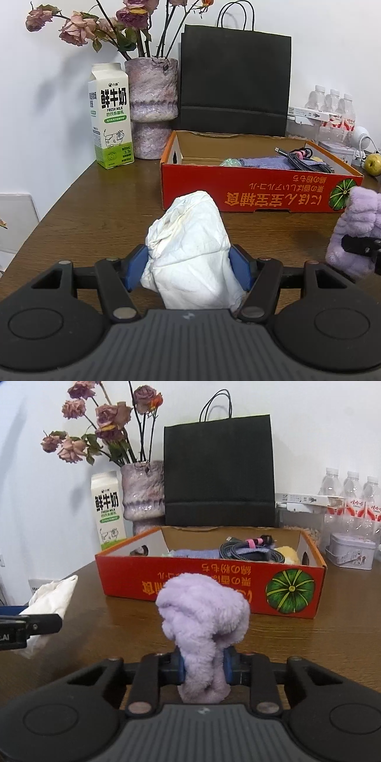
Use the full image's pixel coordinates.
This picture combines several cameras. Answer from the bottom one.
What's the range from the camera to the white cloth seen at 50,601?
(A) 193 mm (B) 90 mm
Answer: A
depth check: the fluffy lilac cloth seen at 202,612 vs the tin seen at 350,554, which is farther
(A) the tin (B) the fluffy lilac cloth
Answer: A
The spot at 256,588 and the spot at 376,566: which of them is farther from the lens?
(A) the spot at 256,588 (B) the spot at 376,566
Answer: B
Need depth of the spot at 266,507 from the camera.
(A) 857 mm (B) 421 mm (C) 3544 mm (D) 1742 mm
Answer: B
